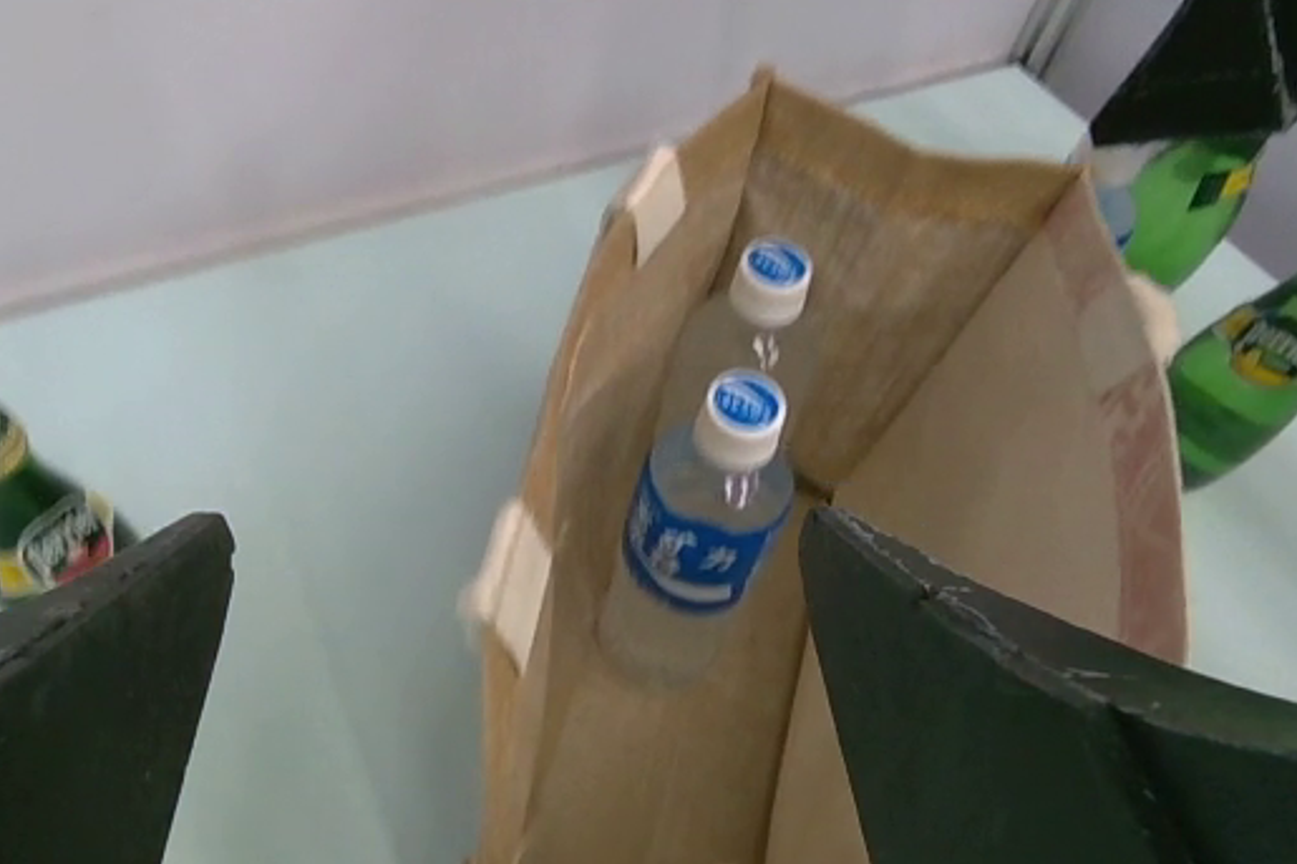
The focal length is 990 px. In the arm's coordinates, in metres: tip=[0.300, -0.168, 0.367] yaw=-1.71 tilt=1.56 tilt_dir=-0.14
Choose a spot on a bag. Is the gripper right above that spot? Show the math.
Bag: at (671, 860)
Spot straight below the gripper: (497, 767)
Offset right in the picture ≈ 0.085 m
Offset up in the picture ≈ 0.042 m (measured parallel to the ground, though from here the point appears below the landing spot)
Picture right, in the arm's axes = (cos(yaw), sin(yaw)) = (cos(-1.71), sin(-1.71)) = (-0.139, -0.990)
Picture up, in the arm's axes = (-sin(yaw), cos(yaw)) = (0.990, -0.139)
Move = offset right × picture right + offset up × picture up = 0.085 × (-0.139, -0.990) + 0.042 × (0.990, -0.139) = (0.030, -0.090) m
Target = tip + move = (0.300, -0.168) + (0.030, -0.090) = (0.330, -0.258) m
Length of the move = √(0.030² + (-0.090)²) = 0.095 m
Lined up (within 0.02 m)? 0.095 ≥ 0.02, so no
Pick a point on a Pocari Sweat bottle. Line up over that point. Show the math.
Pocari Sweat bottle: at (713, 492)
Spot straight below the gripper: (497, 767)
Offset right in the picture ≈ 0.082 m
Offset up in the picture ≈ 0.129 m
Picture right, in the arm's axes = (cos(yaw), sin(yaw)) = (cos(-1.71), sin(-1.71)) = (-0.139, -0.990)
Picture up, in the arm's axes = (-sin(yaw), cos(yaw)) = (0.990, -0.139)
Move = offset right × picture right + offset up × picture up = 0.082 × (-0.139, -0.990) + 0.129 × (0.990, -0.139) = (0.116, -0.099) m
Target = tip + move = (0.300, -0.168) + (0.116, -0.099) = (0.416, -0.267) m
Length of the move = √(0.116² + (-0.099)²) = 0.153 m
Already lined up (within 0.02 m)? 0.153 ≥ 0.02, so no
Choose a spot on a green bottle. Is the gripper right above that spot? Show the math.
Green bottle: at (49, 530)
Spot straight below the gripper: (497, 767)
Offset right in the picture ≈ -0.182 m
Offset up in the picture ≈ 0.134 m
Picture right, in the arm's axes = (cos(yaw), sin(yaw)) = (cos(-1.71), sin(-1.71)) = (-0.139, -0.990)
Picture up, in the arm's axes = (-sin(yaw), cos(yaw)) = (0.990, -0.139)
Move = offset right × picture right + offset up × picture up = -0.182 × (-0.139, -0.990) + 0.134 × (0.990, -0.139) = (0.158, 0.162) m
Target = tip + move = (0.300, -0.168) + (0.158, 0.162) = (0.458, -0.006) m
Length of the move = √(0.158² + 0.162²) = 0.226 m
Lined up (within 0.02 m)? 0.226 ≥ 0.02, so no
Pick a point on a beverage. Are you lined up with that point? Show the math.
Beverage: at (749, 328)
Spot straight below the gripper: (497, 767)
Offset right in the picture ≈ 0.106 m
Offset up in the picture ≈ 0.209 m
Picture right, in the arm's axes = (cos(yaw), sin(yaw)) = (cos(-1.71), sin(-1.71)) = (-0.139, -0.990)
Picture up, in the arm's axes = (-sin(yaw), cos(yaw)) = (0.990, -0.139)
Move = offset right × picture right + offset up × picture up = 0.106 × (-0.139, -0.990) + 0.209 × (0.990, -0.139) = (0.192, -0.134) m
Target = tip + move = (0.300, -0.168) + (0.192, -0.134) = (0.492, -0.302) m
Length of the move = √(0.192² + (-0.134)²) = 0.234 m
Lined up (within 0.02 m)? 0.234 ≥ 0.02, so no
